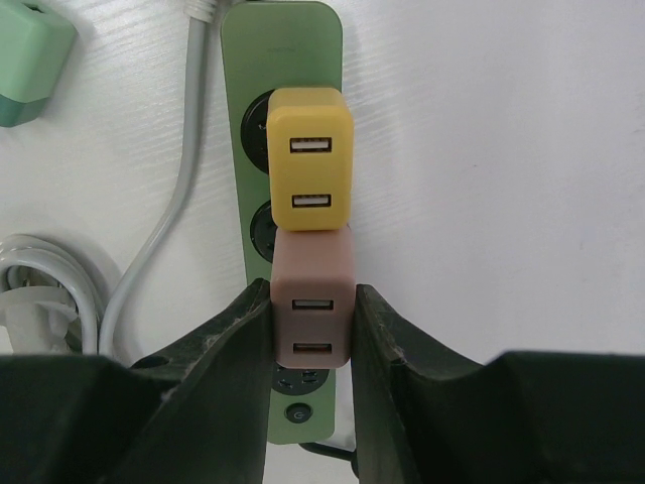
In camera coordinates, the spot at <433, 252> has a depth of 9.0in.
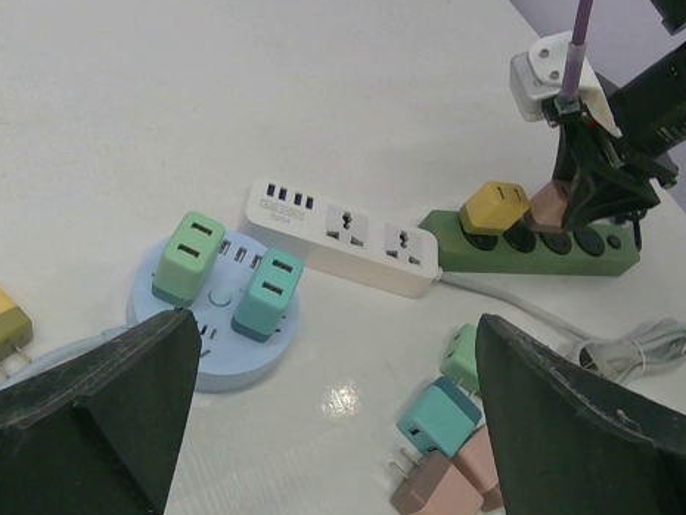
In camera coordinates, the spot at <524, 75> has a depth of 14.4in.
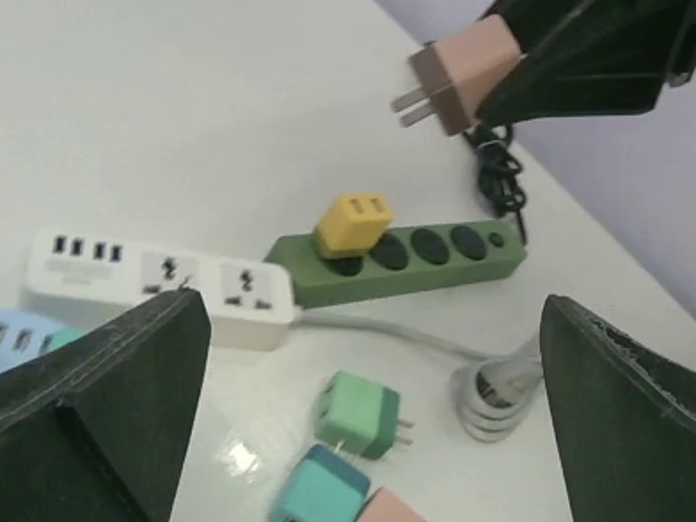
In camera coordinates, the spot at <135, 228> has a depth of 18.7in.
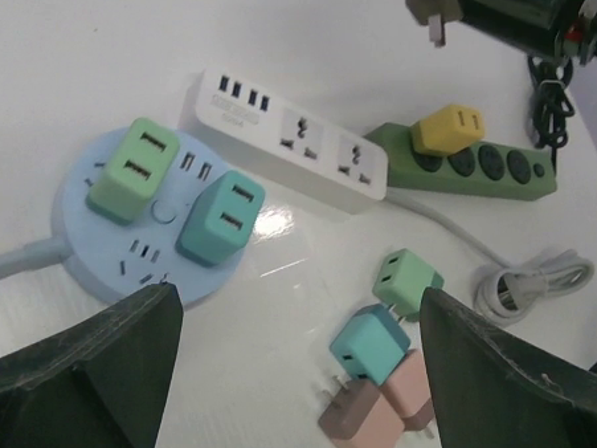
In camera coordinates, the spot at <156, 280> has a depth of 11.2in.
